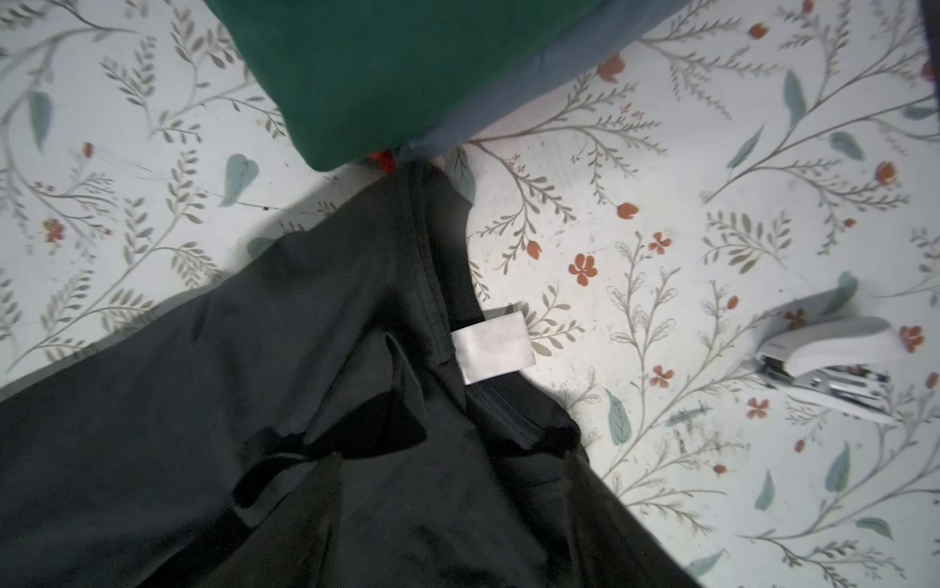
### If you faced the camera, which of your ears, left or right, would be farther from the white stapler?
right

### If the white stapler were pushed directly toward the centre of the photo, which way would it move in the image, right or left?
left

